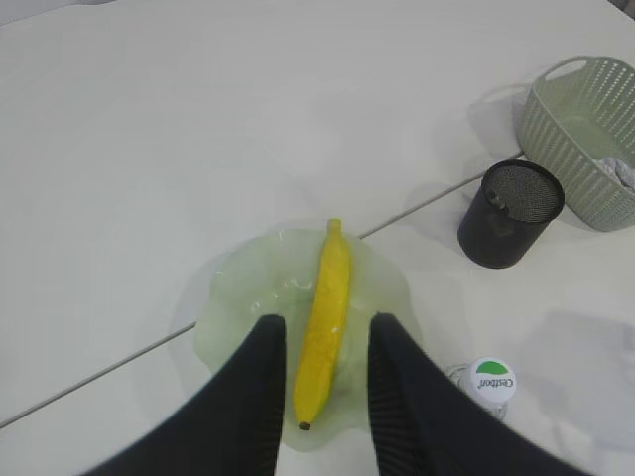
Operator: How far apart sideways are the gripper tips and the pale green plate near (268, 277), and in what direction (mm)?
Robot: left: 59 mm
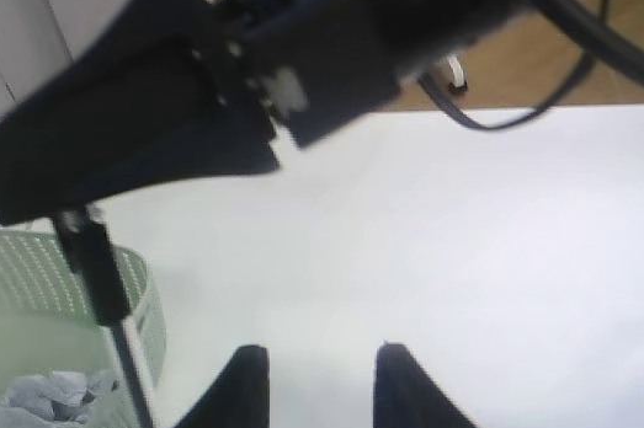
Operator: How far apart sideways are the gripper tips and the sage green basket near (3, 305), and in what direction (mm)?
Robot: left: 244 mm
